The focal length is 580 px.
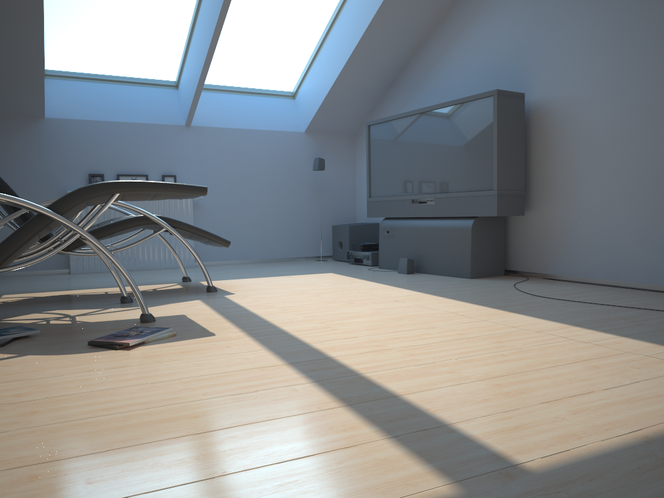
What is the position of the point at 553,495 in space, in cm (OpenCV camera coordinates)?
(41, 45, 105)

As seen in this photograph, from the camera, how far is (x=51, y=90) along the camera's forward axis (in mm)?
5660

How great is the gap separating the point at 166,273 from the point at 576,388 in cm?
443

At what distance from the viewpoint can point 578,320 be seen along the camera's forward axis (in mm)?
2758

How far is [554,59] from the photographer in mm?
4322

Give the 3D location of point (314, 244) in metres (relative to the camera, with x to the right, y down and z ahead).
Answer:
(-0.20, -0.05, 6.84)

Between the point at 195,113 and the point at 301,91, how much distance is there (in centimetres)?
130

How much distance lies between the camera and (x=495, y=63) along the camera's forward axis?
488cm

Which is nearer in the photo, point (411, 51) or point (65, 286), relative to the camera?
point (65, 286)

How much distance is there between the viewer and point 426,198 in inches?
198

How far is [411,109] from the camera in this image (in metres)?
5.97

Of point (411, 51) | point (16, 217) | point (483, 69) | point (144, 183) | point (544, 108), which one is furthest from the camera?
point (411, 51)

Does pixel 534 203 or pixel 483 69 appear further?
pixel 483 69

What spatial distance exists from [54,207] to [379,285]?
229 cm

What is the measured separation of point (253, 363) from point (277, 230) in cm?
464

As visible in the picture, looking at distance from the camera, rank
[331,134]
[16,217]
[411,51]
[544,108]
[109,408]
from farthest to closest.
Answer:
[331,134] → [411,51] → [544,108] → [16,217] → [109,408]

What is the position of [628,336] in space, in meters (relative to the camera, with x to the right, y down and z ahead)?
(1.23, 0.36, 2.38)

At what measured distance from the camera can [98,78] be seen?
592cm

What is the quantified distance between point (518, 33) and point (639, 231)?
190 cm

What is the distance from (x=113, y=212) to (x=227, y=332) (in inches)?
142

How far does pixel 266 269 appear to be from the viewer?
18.7 feet

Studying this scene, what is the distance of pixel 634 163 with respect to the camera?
378 centimetres
